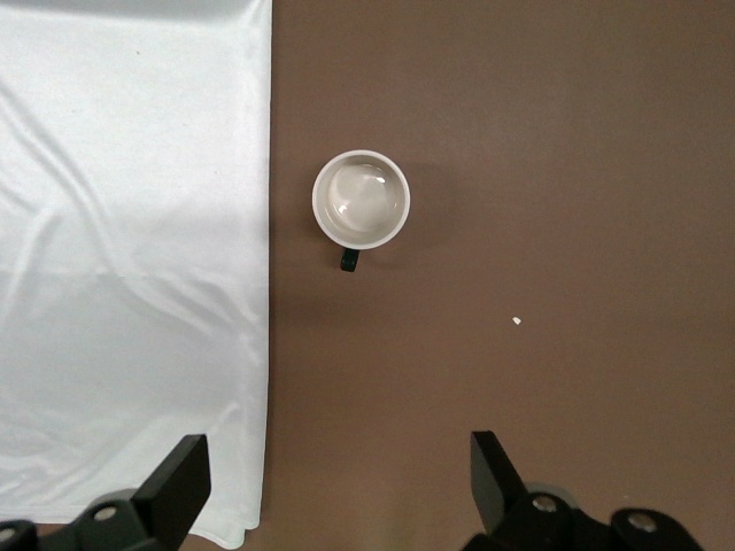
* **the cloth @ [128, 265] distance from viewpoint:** 53.8 cm
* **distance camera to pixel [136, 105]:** 49.5 cm
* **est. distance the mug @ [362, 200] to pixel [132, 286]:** 30.2 cm
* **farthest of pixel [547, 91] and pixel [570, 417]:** pixel [570, 417]
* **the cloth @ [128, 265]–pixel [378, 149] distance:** 33.3 cm
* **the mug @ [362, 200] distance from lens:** 51.4 cm
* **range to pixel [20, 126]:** 50.4 cm
